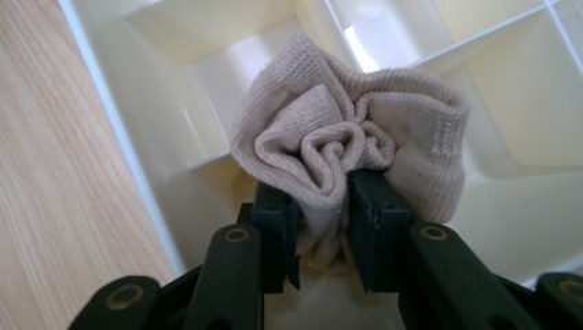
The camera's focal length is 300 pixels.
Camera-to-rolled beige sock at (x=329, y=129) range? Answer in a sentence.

Measured from the camera, the rolled beige sock at (x=329, y=129) is 8.5 cm away.

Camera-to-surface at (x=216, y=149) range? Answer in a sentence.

Measured from the camera, the surface at (x=216, y=149) is 14.6 cm away.

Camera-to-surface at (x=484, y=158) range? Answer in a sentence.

Measured from the camera, the surface at (x=484, y=158) is 14.0 cm away.

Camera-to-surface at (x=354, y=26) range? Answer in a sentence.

Measured from the camera, the surface at (x=354, y=26) is 14.6 cm away.

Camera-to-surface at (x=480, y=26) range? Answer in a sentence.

Measured from the camera, the surface at (x=480, y=26) is 12.7 cm away.

